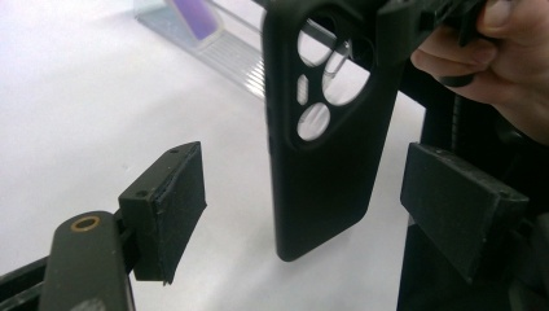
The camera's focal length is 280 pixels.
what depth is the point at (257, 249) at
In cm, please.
22.2 cm

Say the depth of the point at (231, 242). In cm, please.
21.8 cm

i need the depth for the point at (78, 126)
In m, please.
0.232 m

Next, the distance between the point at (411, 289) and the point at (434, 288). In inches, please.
0.9 in

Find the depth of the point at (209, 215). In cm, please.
22.5 cm

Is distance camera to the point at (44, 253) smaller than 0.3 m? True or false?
True

